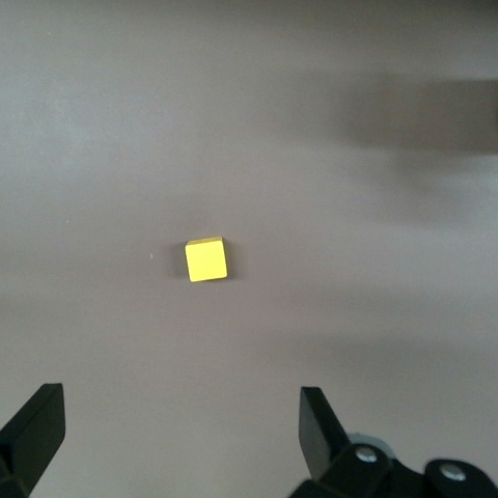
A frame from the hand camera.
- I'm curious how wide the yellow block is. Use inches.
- 2.1 inches.
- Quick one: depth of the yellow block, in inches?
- 20.6 inches.
